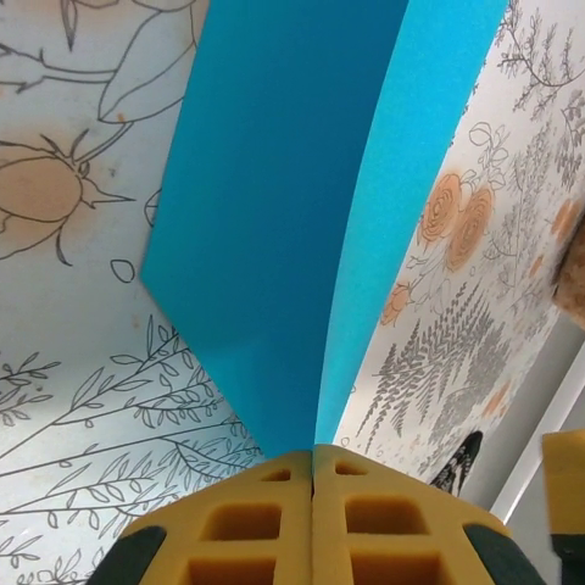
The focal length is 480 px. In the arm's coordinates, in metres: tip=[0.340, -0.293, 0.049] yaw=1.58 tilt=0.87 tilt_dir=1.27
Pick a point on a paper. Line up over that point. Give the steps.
Paper: at (272, 219)
Spot straight below the gripper: (192, 377)
Gap right in the picture ≈ 0.008 m
Gap up in the picture ≈ 0.048 m
Picture right, in the arm's axes = (cos(yaw), sin(yaw)) = (cos(1.58), sin(1.58)) = (-0.009, 1.000)
Picture up, in the arm's axes = (-sin(yaw), cos(yaw)) = (-1.000, -0.009)
Move = gap right · picture right + gap up · picture up = 0.008 · (-0.009, 1.000) + 0.048 · (-1.000, -0.009) = (-0.048, 0.008) m
New position = tip + move = (0.340, -0.293) + (-0.048, 0.008) = (0.292, -0.285) m
Distance to move = √((-0.048)² + 0.008²) = 0.049 m
Already lined up (within 0.02 m)? 0.049 ≥ 0.02, so no
